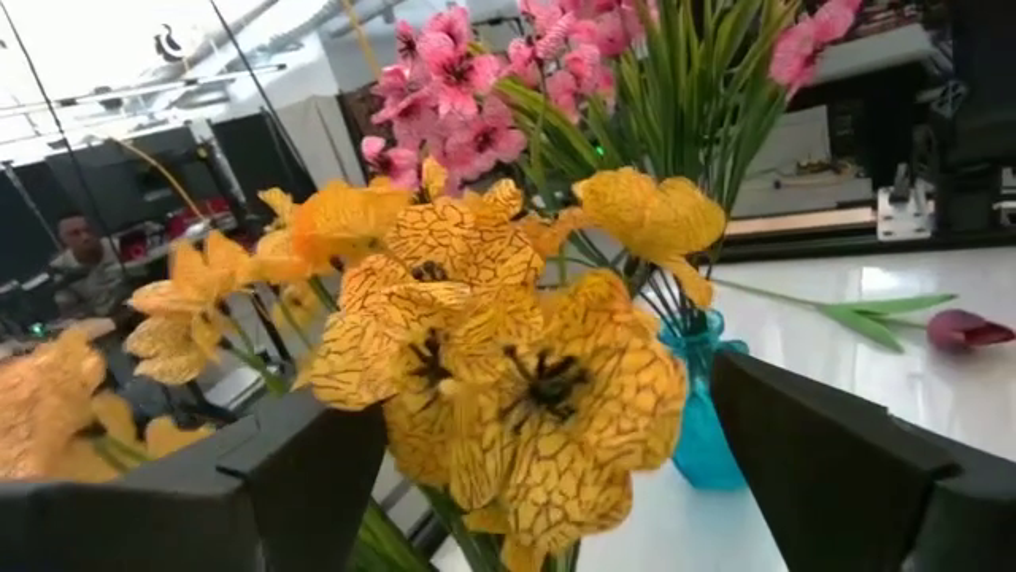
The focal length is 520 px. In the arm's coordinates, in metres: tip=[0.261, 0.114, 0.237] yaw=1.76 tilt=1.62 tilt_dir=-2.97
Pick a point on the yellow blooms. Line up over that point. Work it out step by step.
Yellow blooms: pixel (475, 366)
Where the gripper would land: (559, 381)
Offset right in the picture ≈ -0.012 m
Offset up in the picture ≈ -0.017 m, ignoring height (the point only appears above the landing spot because of the viewpoint)
Picture right, in the arm's axes = (cos(yaw), sin(yaw)) = (cos(1.76), sin(1.76)) = (-0.188, 0.982)
Picture up, in the arm's axes = (-sin(yaw), cos(yaw)) = (-0.982, -0.188)
Move = offset right × picture right + offset up × picture up = -0.012 × (-0.188, 0.982) + (-0.017) × (-0.982, -0.188) = (0.019, -0.009) m
New position = tip + move = (0.261, 0.114) + (0.019, -0.009) = (0.280, 0.105) m
Length of the move = √(0.019² + (-0.009)²) = 0.021 m
Lined up before moving (within 0.02 m)? 0.021 ≥ 0.02, so no
